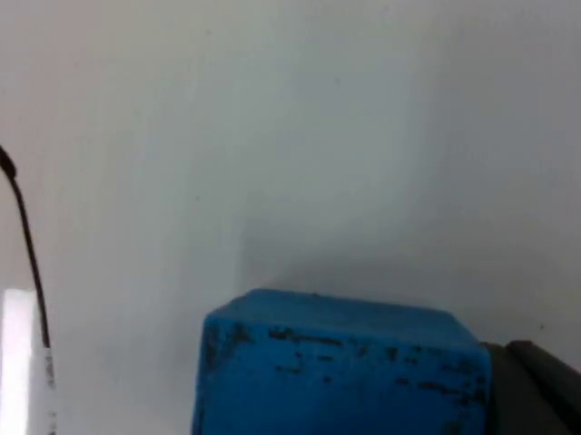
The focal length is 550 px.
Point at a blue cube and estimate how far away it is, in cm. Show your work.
Location: (340, 367)
Opposite edges: (199, 362), (490, 362)
Size in pixels = 490 - 199 = 291 px
Physical size ≈ 5.0 cm
Depth = focal length · physical size / size in pixels = 550 · 5.0 / 291 = 9.5 cm
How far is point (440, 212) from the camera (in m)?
0.141
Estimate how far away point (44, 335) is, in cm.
15.5
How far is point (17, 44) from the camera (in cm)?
15.7
